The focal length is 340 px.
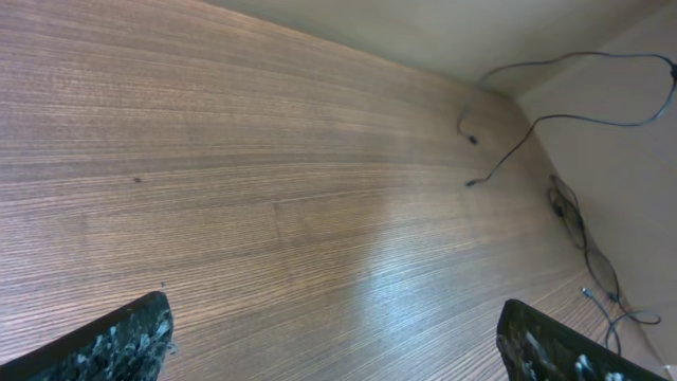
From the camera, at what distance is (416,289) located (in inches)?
17.37

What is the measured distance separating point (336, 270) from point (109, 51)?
0.317m

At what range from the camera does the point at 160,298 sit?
0.090 metres

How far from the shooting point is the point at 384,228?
0.453 metres

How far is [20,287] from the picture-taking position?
0.731 ft

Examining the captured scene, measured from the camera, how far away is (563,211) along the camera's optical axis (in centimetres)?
88.6

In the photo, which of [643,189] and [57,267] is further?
[643,189]

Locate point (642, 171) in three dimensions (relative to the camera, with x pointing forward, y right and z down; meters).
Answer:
(0.867, 0.776, -0.050)

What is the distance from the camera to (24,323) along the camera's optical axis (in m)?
0.217

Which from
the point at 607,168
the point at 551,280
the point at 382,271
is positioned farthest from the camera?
the point at 607,168

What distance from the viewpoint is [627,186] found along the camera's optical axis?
89.0 centimetres

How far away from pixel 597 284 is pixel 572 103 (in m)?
0.506

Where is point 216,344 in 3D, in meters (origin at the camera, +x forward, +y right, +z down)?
(0.277, -0.100, 0.124)

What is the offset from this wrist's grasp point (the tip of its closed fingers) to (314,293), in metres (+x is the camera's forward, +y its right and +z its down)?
(0.255, -0.024, 0.070)

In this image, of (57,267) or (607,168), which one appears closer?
(57,267)

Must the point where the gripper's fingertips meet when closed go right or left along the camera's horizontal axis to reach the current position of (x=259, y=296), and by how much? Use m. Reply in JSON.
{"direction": "left", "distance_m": 0.072}

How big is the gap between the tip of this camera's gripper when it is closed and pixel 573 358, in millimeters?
55

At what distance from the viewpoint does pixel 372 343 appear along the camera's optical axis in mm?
366

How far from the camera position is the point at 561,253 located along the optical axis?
0.768m

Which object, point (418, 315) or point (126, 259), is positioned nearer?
point (126, 259)

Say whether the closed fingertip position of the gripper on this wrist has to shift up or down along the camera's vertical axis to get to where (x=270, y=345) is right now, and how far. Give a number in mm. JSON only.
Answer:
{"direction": "down", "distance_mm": 102}

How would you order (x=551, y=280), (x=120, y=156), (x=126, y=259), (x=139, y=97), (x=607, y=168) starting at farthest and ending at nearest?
(x=607, y=168) → (x=551, y=280) → (x=139, y=97) → (x=120, y=156) → (x=126, y=259)

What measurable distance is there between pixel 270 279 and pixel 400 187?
258mm

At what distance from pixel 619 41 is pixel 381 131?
81.4cm

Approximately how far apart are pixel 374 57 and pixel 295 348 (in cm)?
51.8

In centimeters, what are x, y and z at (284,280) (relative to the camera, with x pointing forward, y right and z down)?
(33.7, -5.4, 8.8)

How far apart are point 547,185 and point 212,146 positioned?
2.860 feet
